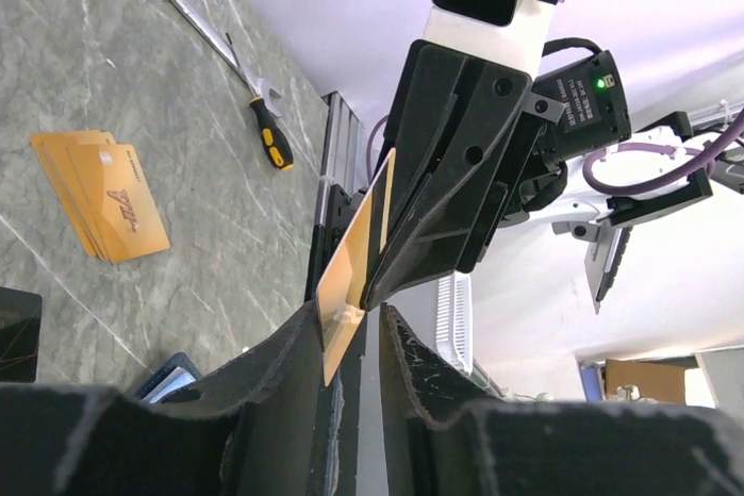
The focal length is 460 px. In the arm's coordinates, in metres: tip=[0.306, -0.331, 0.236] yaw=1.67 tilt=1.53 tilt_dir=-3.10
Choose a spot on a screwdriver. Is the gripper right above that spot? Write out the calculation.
Screwdriver: pixel (270, 132)
Spot straight below the gripper: (2, 410)
Offset right in the image ≈ 0.122 m
Offset up in the image ≈ 0.340 m
Image right, in the arm's axes = (cos(yaw), sin(yaw)) = (cos(1.67), sin(1.67)) = (-0.099, 0.995)
Image up, in the arm's axes = (-sin(yaw), cos(yaw)) = (-0.995, -0.099)
Move = offset right * image right + offset up * image up = 0.122 * (-0.099, 0.995) + 0.340 * (-0.995, -0.099) = (-0.350, 0.088) m
Goal = tip + move = (0.306, -0.331) + (-0.350, 0.088) = (-0.044, -0.243) m
Length of the move = sqrt((-0.350)^2 + 0.088^2) = 0.361 m
Lined up (within 0.02 m)? 0.361 >= 0.02, so no
